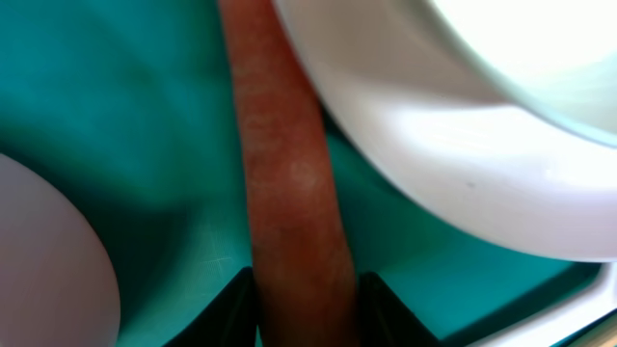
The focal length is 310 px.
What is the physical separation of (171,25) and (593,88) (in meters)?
0.114

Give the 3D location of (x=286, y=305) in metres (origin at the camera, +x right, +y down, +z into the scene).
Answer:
(-0.006, 0.034, 0.081)

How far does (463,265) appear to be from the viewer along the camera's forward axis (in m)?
0.107

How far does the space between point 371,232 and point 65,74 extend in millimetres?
99

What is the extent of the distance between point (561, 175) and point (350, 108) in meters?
0.064

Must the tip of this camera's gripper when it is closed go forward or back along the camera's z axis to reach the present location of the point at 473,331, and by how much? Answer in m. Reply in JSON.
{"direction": "forward", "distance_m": 0.020}

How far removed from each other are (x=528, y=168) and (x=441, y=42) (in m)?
0.044

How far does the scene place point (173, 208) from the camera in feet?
0.313

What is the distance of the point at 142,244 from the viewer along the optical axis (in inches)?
3.88

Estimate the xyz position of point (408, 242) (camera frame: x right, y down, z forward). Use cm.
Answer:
(3.3, 2.2, 10.3)

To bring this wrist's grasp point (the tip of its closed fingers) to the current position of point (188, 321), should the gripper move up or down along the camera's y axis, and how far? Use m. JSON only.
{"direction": "down", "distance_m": 0.017}

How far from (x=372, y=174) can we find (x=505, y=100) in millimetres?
42

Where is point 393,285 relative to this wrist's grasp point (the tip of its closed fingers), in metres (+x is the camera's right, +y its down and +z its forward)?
(0.030, 0.005, 0.013)

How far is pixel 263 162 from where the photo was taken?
0.273ft

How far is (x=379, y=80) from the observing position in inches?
3.27

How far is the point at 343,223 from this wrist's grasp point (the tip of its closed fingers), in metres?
0.022

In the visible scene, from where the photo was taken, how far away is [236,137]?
0.296 feet

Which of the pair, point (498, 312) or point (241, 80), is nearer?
point (241, 80)

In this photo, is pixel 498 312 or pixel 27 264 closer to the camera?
pixel 27 264

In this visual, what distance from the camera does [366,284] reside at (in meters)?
0.084

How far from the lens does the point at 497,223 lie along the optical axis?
89 mm

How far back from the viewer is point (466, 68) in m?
0.084

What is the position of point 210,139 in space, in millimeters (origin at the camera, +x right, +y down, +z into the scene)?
(-28, -10, 90)
